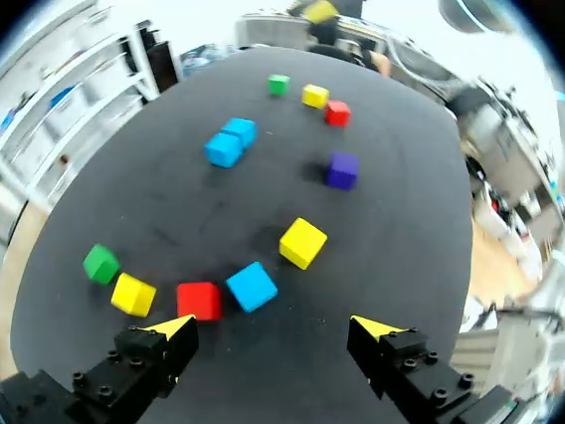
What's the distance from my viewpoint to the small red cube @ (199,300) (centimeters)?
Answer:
I'd say 15.9 cm.
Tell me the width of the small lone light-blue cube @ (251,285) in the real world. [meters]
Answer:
Around 0.032 m, I'd say.
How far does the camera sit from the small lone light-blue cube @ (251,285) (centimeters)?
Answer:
Roughly 16.3 cm.
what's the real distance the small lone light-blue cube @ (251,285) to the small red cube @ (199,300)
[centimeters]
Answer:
4.5 cm or so.
